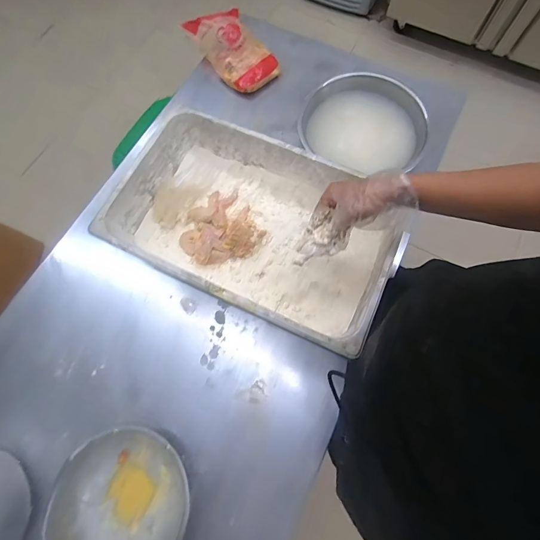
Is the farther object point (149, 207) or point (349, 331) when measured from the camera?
point (149, 207)

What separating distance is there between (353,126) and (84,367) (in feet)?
2.624

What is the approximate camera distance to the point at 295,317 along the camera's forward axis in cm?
67.1

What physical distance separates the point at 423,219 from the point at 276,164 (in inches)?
13.54

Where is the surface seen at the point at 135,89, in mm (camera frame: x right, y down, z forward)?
(-915, -1238, 2203)

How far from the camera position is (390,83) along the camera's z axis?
752 millimetres

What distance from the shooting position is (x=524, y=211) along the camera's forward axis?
0.451 metres

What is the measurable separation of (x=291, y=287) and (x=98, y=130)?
2.113 meters

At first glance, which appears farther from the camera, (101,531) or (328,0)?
(328,0)

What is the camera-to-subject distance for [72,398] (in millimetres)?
708

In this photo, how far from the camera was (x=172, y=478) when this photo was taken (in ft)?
2.145

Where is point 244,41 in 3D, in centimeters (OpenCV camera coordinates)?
(-6.9, -60.8, 82.9)

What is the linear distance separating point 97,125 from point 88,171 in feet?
1.000

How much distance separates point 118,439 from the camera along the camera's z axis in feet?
2.117

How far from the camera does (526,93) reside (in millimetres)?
1785

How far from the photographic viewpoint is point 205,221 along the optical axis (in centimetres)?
76.6

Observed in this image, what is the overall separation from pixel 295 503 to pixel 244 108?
2.923 ft

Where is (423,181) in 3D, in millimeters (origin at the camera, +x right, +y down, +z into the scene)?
(223, -131, 475)

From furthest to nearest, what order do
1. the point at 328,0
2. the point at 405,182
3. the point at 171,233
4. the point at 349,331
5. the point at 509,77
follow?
the point at 328,0
the point at 509,77
the point at 171,233
the point at 349,331
the point at 405,182

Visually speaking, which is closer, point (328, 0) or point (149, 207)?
point (149, 207)

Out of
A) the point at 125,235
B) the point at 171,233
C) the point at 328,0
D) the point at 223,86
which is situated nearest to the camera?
the point at 125,235

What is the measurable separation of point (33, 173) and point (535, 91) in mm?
3020

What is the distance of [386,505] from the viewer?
460 mm
